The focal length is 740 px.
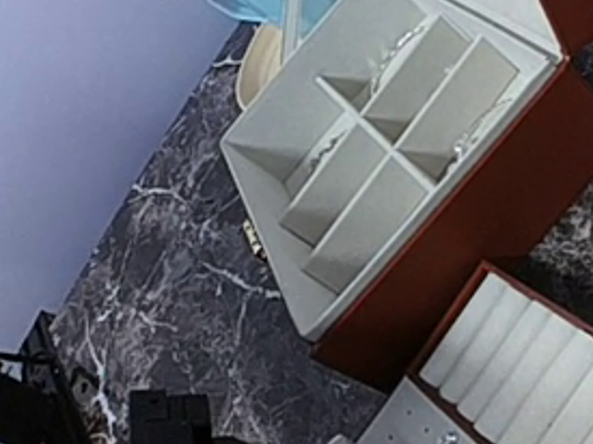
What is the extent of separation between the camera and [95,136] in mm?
834

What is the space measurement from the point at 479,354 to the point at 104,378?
1.364ft

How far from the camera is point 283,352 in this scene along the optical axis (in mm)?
447

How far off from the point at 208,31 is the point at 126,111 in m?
0.14

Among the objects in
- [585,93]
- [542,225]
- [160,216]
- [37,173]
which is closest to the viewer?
[585,93]

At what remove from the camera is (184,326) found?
21.97 inches

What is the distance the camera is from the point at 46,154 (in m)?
0.81

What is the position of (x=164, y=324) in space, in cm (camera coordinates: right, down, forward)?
(-10.6, 8.3, 58.7)

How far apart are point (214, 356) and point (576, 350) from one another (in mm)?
295

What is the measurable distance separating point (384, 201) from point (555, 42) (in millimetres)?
138

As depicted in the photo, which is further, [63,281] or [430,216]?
[63,281]

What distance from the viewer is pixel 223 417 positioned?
462 mm

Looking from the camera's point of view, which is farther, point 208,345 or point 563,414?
point 208,345

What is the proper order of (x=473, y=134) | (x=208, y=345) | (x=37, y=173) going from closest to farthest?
1. (x=473, y=134)
2. (x=208, y=345)
3. (x=37, y=173)

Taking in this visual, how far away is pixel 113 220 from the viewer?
811 mm

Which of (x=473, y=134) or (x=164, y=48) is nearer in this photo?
(x=473, y=134)

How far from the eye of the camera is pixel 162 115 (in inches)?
33.98

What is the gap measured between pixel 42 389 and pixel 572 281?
0.55 m

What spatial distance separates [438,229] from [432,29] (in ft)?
0.55

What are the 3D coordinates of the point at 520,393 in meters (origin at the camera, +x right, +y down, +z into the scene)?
(0.085, 0.068, 0.274)

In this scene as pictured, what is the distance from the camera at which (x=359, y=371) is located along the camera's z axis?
1.114 feet

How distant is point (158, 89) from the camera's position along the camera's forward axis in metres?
0.85

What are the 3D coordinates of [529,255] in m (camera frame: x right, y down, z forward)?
(0.108, 0.017, 0.333)
